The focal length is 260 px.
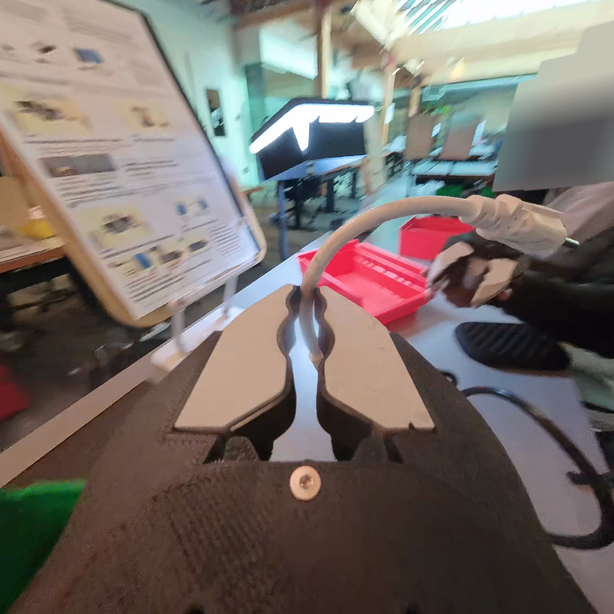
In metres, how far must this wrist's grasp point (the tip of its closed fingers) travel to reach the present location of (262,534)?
0.112

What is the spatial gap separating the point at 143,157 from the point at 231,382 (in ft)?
1.559

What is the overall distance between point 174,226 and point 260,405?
1.459 feet

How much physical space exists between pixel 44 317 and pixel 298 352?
2.483 meters

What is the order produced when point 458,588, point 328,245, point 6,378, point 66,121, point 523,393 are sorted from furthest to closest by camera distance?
point 6,378, point 523,393, point 66,121, point 328,245, point 458,588

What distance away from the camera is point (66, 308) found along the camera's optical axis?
6.862 feet

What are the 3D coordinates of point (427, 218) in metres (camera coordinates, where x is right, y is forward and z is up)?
(0.475, 1.014, 0.347)

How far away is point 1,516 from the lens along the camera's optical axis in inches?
9.64

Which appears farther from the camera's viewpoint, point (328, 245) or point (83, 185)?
point (83, 185)

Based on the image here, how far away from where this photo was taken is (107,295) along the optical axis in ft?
1.126

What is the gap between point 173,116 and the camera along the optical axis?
0.452 meters

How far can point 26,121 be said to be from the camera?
0.300m

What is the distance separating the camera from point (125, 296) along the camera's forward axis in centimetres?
35.6

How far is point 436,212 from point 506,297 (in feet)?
1.303

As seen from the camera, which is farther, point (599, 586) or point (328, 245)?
point (599, 586)

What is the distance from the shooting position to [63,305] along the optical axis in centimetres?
213.4

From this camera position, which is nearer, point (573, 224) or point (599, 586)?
point (599, 586)

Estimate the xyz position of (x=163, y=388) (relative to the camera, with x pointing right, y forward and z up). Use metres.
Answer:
(-0.041, 0.073, -0.023)

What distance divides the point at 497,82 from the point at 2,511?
7299mm

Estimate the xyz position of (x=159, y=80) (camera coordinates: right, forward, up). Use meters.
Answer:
(-0.254, 0.444, 0.390)

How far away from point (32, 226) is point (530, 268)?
2.253 m

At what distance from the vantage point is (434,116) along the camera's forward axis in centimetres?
218.7

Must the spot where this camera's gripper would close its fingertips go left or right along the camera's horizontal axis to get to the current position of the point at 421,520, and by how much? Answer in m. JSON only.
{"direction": "right", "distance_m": 0.020}

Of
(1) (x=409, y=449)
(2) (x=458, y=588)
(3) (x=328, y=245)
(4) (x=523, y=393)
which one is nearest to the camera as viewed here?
(2) (x=458, y=588)

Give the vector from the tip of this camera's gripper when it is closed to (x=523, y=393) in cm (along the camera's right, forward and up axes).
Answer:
(36.4, 28.8, -15.4)

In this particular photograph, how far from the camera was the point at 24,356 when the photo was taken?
1.626 m

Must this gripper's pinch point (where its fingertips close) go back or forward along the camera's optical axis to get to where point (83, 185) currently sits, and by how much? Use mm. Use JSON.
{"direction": "forward", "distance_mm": 190}
